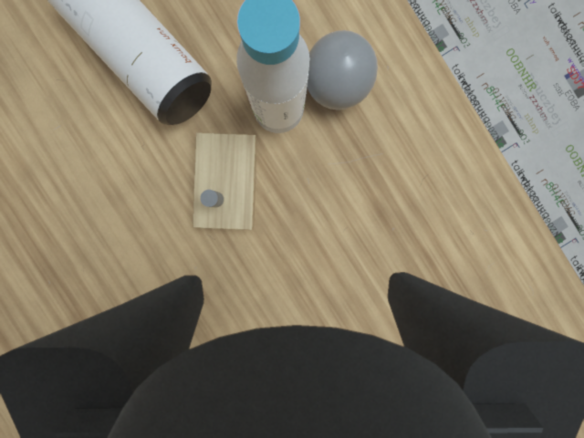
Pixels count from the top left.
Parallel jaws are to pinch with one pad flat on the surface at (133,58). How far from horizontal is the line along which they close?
Around 74°.
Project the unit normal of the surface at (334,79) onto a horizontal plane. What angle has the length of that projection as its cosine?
Around 53°.
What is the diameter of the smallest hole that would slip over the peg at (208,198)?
Around 0.013 metres.
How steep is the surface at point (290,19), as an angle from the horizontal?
Around 0°.
